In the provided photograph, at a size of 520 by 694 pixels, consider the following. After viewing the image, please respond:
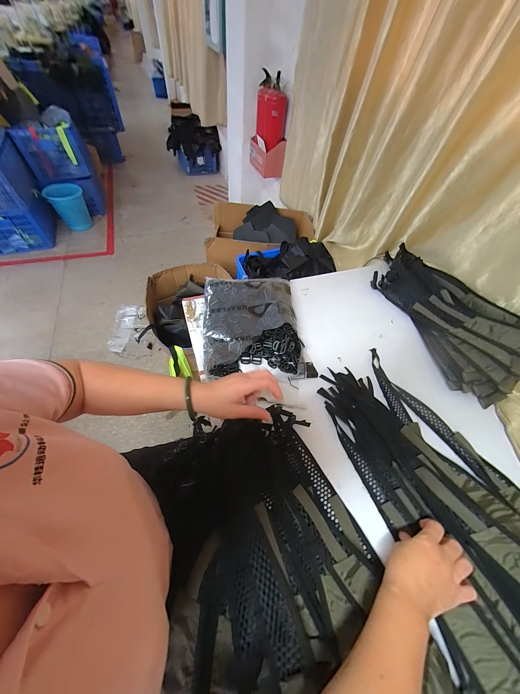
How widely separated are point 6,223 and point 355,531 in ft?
8.054

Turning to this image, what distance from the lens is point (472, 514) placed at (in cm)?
40.6

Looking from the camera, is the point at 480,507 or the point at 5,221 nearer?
the point at 480,507

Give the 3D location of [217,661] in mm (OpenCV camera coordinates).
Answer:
(-58, 431, 312)

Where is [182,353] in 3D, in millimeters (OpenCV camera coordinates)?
(-299, 25, 880)

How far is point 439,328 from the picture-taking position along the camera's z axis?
2.204 feet

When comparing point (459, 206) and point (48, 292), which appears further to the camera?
point (48, 292)

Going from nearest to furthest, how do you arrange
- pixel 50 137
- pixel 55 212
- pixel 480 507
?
1. pixel 480 507
2. pixel 50 137
3. pixel 55 212

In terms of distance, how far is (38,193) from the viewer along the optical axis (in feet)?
5.398

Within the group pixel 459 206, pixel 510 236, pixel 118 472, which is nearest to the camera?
pixel 118 472

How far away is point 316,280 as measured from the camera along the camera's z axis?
0.807m

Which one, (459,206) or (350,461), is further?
(459,206)

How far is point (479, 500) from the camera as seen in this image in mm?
427

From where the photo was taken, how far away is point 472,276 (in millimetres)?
713

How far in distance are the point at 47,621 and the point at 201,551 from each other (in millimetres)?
262

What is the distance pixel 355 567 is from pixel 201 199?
2886mm

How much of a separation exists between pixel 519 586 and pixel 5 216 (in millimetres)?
2649

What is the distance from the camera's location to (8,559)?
14.4 centimetres

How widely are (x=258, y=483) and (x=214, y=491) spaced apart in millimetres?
81

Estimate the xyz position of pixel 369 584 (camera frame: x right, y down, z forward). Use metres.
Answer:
(0.168, 0.366, 0.351)

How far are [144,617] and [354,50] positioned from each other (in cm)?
158.9

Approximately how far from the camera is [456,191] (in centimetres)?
70.4

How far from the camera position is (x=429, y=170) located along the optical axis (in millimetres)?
683
